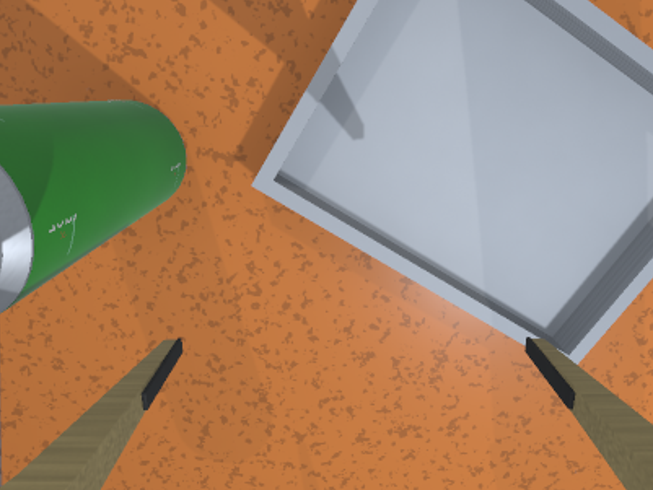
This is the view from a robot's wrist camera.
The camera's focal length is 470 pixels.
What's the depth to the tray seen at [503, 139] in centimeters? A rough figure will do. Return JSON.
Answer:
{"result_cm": 23}
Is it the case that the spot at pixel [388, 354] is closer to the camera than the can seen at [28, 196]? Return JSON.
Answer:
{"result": false}
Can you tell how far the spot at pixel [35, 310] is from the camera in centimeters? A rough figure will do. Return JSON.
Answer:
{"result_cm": 26}
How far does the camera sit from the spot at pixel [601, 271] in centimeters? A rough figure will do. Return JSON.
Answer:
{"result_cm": 25}
